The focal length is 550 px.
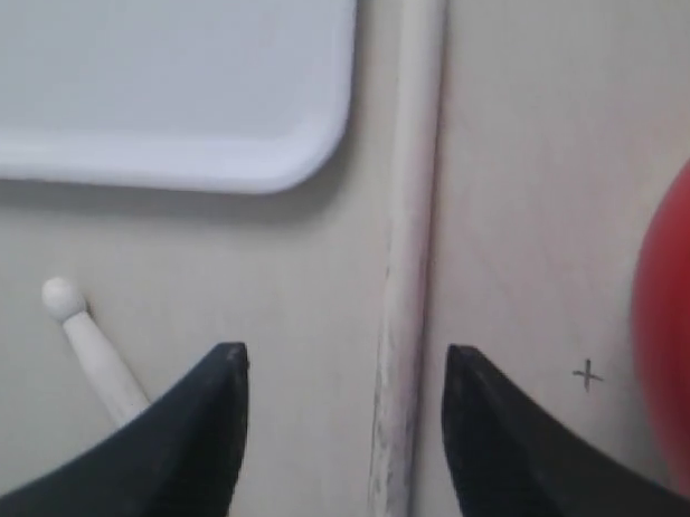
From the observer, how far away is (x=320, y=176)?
196mm

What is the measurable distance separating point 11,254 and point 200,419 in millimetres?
192

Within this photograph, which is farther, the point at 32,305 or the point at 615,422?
the point at 32,305

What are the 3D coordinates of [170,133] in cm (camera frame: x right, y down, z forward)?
(-6.6, -4.7, 20.6)

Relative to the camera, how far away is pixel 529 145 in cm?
17.6

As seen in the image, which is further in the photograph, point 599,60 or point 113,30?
point 113,30

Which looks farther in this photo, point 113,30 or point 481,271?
point 113,30

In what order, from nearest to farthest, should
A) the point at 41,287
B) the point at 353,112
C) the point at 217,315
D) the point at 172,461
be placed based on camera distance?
the point at 172,461
the point at 353,112
the point at 217,315
the point at 41,287

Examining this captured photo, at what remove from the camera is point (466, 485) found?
0.103m

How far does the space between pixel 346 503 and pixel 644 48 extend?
7.20 inches

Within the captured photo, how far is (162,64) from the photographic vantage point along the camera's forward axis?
20.4 centimetres

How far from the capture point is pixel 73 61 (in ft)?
0.702

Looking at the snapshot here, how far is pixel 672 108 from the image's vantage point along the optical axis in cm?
16.4

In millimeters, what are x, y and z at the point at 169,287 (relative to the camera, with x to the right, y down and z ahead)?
(-69, 11, 217)

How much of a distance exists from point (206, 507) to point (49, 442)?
0.187 meters

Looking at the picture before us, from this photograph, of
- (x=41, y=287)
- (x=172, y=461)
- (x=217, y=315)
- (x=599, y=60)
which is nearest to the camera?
(x=172, y=461)

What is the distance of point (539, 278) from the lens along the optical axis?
0.591ft

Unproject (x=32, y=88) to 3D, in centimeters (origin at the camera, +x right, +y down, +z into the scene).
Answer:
(-12.5, -6.8, 22.0)

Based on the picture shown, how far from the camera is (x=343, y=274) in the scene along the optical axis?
198 mm

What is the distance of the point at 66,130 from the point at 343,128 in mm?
113

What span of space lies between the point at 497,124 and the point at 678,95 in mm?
52

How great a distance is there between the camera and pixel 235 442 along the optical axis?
0.358 ft

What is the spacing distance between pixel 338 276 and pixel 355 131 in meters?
0.052
